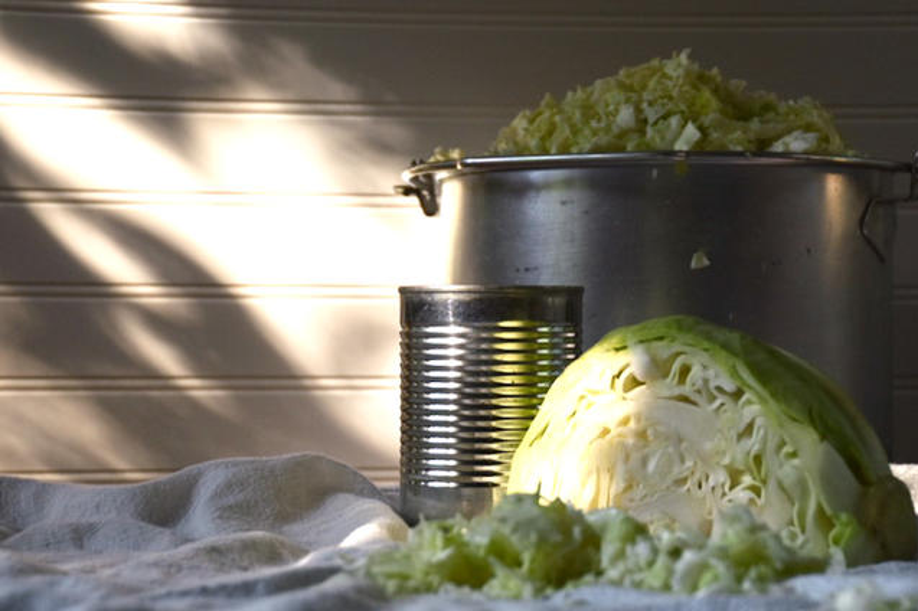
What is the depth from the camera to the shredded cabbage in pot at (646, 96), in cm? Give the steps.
Edge pixels: (489, 146), (846, 143)
True span across the view ≈ 19.3 cm
Span in the image = sqrt((846 - 489)^2 + (146 - 143)^2) = 357 px
Focal length ≈ 2350 px
Depth = focal length * true span / span in the image = 2350 * 19.3 / 357 = 127.0 cm
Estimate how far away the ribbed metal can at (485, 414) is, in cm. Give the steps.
Edge pixels: (471, 286), (471, 515)
True span across the view ≈ 10.9 cm
Span in the image = 515 - 286 = 229 px
Depth = focal length * true span / span in the image = 2350 * 10.9 / 229 = 111.9 cm
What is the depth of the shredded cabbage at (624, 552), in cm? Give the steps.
Edge pixels: (366, 561), (828, 561)
True span across the view ≈ 18.5 cm
Span in the image = 828 - 366 = 462 px
Depth = focal length * true span / span in the image = 2350 * 18.5 / 462 = 94.1 cm
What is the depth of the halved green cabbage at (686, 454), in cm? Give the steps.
Edge pixels: (515, 449), (917, 532)
True span across the view ≈ 18.1 cm
Span in the image = sqrt((917 - 515)^2 + (532 - 449)^2) = 410 px
Depth = focal length * true span / span in the image = 2350 * 18.1 / 410 = 103.7 cm
